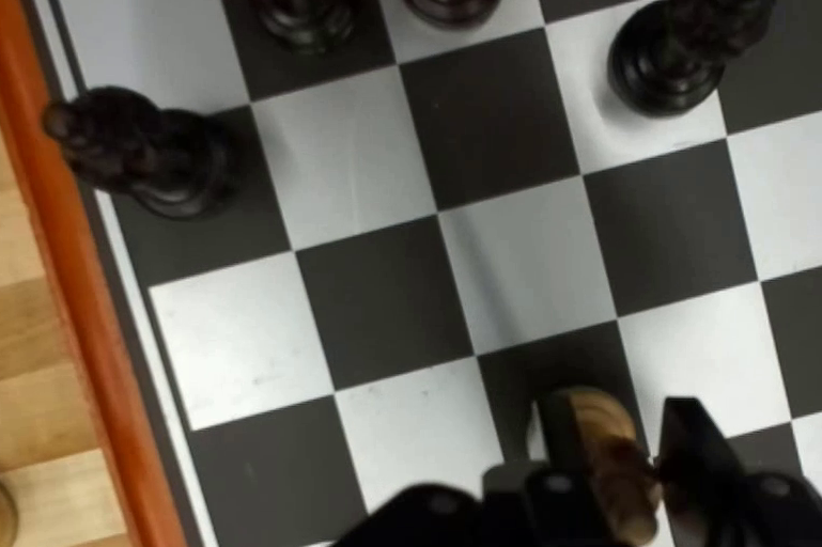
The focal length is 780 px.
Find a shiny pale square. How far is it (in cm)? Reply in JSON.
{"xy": [708, 356], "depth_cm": 21.6}
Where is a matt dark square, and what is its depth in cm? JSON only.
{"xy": [525, 371], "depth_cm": 21.5}
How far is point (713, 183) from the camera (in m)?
0.210
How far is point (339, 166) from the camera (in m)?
0.208
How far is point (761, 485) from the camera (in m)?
0.127
